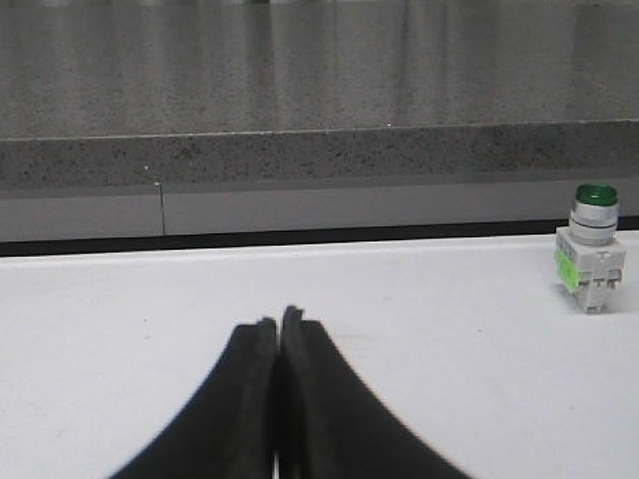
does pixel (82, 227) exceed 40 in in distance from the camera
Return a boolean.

false

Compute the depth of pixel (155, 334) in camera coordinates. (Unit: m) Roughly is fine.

about 0.43 m

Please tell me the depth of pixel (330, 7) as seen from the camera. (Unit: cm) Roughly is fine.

about 99 cm

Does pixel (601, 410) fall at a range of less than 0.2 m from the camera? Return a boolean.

false

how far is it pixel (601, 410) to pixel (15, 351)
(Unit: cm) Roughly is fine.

about 34 cm

